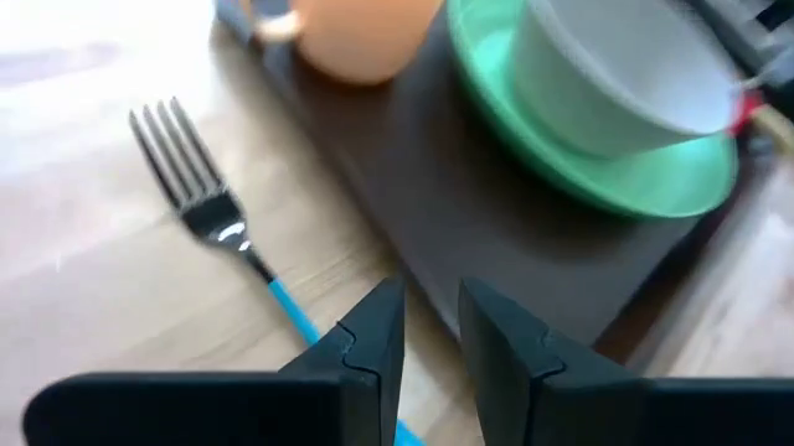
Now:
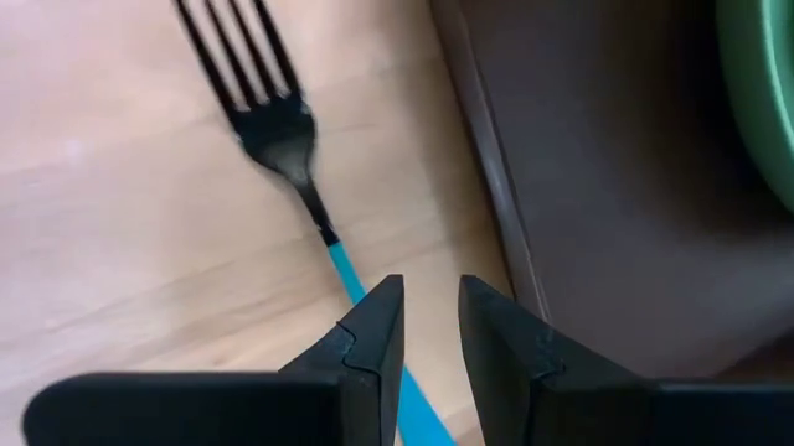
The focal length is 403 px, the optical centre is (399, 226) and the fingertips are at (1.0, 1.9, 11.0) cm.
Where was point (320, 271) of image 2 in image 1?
[265, 312]
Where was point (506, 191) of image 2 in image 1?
[394, 225]
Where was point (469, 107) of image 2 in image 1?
[350, 174]
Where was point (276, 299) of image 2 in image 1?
[233, 341]
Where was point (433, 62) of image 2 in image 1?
[316, 160]
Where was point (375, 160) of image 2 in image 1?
[291, 227]
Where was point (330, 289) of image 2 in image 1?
[277, 324]
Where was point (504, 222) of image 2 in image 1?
[398, 247]
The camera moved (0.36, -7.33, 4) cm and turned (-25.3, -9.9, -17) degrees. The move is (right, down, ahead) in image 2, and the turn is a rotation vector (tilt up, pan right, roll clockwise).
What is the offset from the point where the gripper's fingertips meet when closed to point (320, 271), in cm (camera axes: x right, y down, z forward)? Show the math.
In image 1: (265, 312)
Lens distortion: small
Without the rotation = (265, 312) rotated by (25.3, 9.9, 17) degrees = (344, 101)
Shift in y = 101 - 271 = -170 px
Pixels from centre = 101 - 226 = -125 px
Depth = (focal length · move down - pixels from centre · move ahead) / shift = (403 · (-7.33) - (-125) · 4) / (-170) = (-2953.99 - (-500)) / (-170) = -2453.99 / (-170) = 14.4 cm
Right of the camera = (x - centre x) · depth / focal length = (320 - 399) · 14.4 / 403 = -2.8 cm
Down from the camera = (y - centre y) · depth / focal length = (271 - 226) · 14.4 / 403 = 1.6 cm
From the fingertips = (right, down, depth) - fingertips = (-2.8, 1.6, 14.4) - (1.0, 1.9, 11.0) = (-3.8, -0.3, 3.4) cm
Between the fingers? no
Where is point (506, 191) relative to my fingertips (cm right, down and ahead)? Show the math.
In image 1: (394, 225)
Lens distortion: small
Without the rotation = (394, 225) rotated by (25.3, 9.9, 17) degrees = (497, 45)
Shift in y = 45 - 191 = -146 px
Pixels from centre = 45 - 226 = -181 px
Depth = (focal length · move down - pixels from centre · move ahead) / shift = (403 · (-7.33) - (-181) · 4) / (-146) = (-2953.99 - (-724)) / (-146) = -2229.99 / (-146) = 15.3 cm
Right of the camera = (x - centre x) · depth / focal length = (506 - 399) · 15.3 / 403 = 4.1 cm
Down from the camera = (y - centre y) · depth / focal length = (191 - 226) · 15.3 / 403 = -1.3 cm
From the fingertips = (right, down, depth) - fingertips = (4.1, -1.3, 15.3) - (1.0, 1.9, 11.0) = (3.1, -3.2, 4.3) cm
Between the fingers? no
